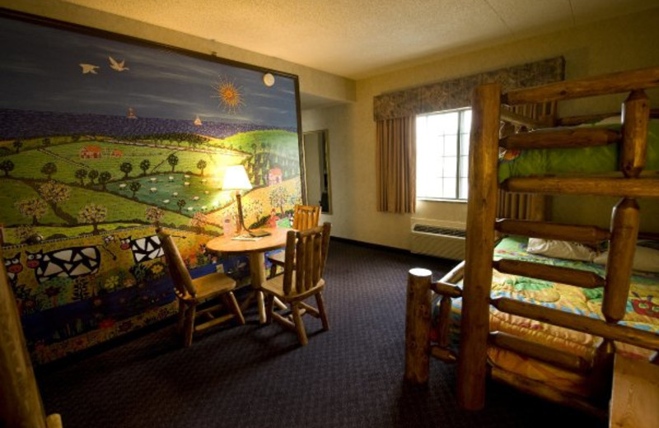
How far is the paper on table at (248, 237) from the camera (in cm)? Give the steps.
Edge pixels: (231, 238), (261, 238)
Actual span ≈ 28.9 cm
Span in pixels = 261 - 231 = 30 px
Focal length ≈ 290 px
Distance from the camera = focal length * actual span / span in pixels = 290 * 28.9 / 30 = 279.4 cm
